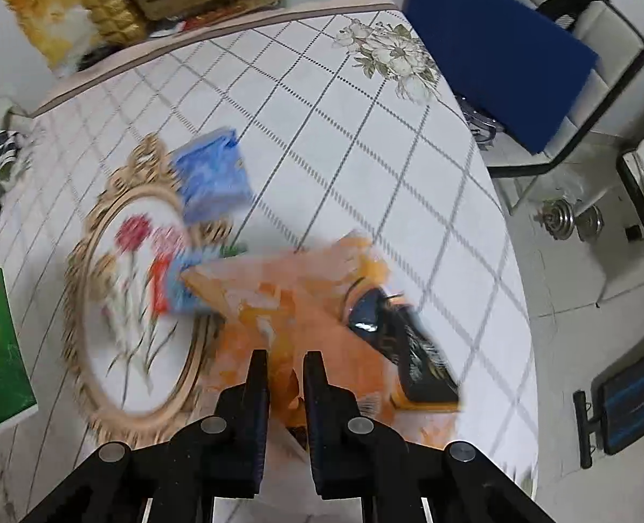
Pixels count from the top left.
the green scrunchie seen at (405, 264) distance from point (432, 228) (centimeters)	no green scrunchie visible
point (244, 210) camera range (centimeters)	30
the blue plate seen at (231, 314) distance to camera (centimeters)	blue plate not found
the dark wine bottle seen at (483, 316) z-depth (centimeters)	no dark wine bottle in view
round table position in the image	(343, 137)
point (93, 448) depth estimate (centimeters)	24
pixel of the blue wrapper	(213, 180)
